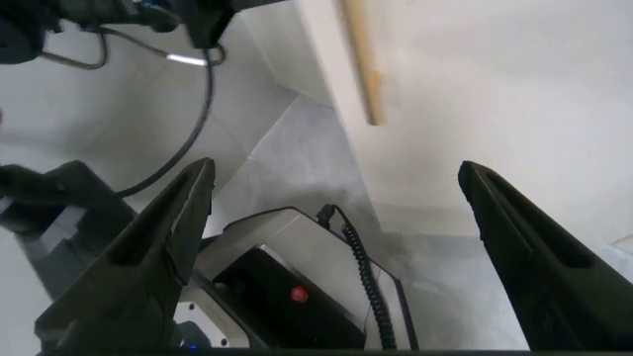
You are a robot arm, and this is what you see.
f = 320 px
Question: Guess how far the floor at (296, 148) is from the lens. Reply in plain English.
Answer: About 954 mm.

